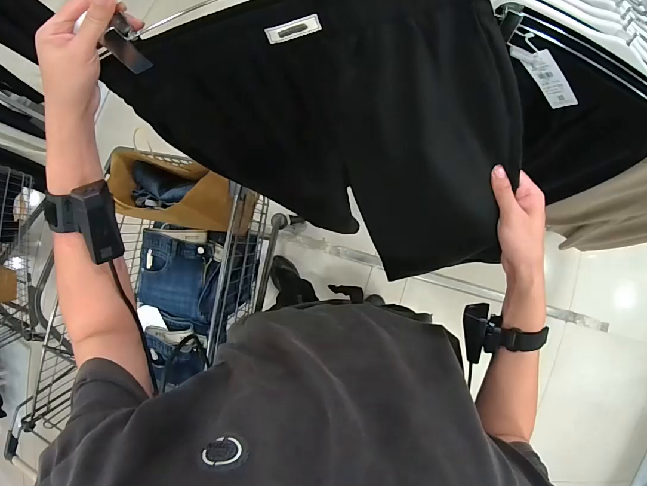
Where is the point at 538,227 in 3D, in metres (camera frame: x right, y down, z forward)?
(0.229, -0.016, 0.342)

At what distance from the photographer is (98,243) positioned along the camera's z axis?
0.864 ft

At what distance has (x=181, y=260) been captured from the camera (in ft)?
2.973

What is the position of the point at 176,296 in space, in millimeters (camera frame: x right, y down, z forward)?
(-382, 140, 895)

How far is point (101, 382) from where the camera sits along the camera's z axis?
0.242 m

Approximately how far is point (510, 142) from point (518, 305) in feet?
0.578

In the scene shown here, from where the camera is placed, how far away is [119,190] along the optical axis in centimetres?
76.9

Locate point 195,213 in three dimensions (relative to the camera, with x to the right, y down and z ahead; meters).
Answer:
(-0.264, -0.060, 0.724)

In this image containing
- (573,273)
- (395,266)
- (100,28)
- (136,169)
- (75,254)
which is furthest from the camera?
(573,273)

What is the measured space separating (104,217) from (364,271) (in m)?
1.277

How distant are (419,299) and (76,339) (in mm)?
1306

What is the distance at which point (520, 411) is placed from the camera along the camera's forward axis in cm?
35.9

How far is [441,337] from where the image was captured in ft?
1.416

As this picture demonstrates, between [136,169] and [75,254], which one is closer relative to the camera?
[75,254]

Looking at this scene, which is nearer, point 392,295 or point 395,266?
point 395,266

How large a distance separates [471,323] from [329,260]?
3.567 ft

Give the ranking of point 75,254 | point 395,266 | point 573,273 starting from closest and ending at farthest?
point 75,254 → point 395,266 → point 573,273

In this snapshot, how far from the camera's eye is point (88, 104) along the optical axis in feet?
0.807

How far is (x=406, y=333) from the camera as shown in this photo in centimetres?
42.1

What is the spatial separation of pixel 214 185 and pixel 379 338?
47.5cm

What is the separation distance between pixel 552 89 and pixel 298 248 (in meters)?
1.217

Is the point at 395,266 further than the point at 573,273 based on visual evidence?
No

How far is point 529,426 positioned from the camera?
0.361 meters
